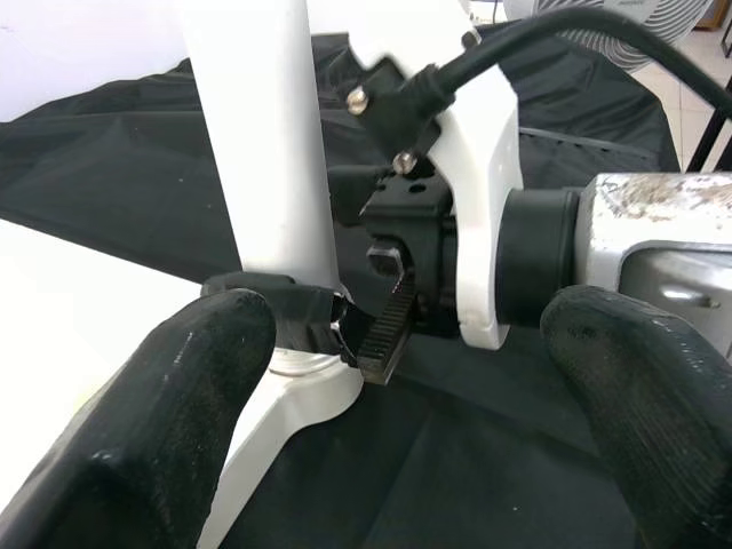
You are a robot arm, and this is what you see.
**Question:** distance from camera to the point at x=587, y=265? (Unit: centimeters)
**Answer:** 12.5 cm

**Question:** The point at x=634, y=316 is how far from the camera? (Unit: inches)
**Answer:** 3.0 in

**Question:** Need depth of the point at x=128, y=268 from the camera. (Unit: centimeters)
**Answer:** 29.8 cm

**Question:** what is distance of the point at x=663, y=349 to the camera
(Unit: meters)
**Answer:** 0.068 m

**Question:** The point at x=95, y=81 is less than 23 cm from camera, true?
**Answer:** no

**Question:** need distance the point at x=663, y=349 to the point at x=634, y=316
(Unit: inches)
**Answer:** 0.4 in

